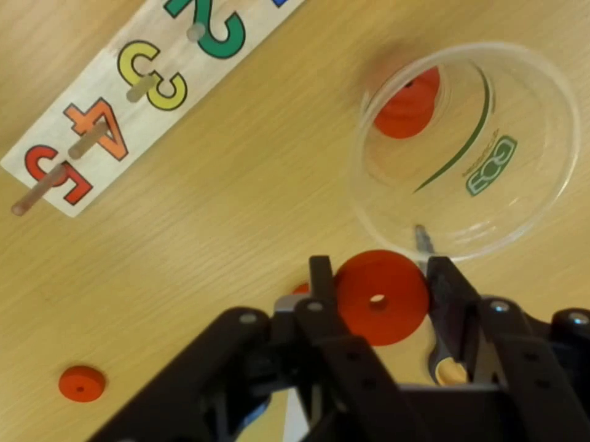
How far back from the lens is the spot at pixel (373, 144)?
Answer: 29.5 centimeters.
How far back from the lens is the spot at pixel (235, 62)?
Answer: 25.4 centimeters.
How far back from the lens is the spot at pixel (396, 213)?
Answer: 32.4 centimeters.
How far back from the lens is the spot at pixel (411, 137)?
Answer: 29.4 centimeters.
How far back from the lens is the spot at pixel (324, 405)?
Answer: 9.8 centimeters.
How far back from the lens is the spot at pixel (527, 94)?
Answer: 28.2 centimeters.
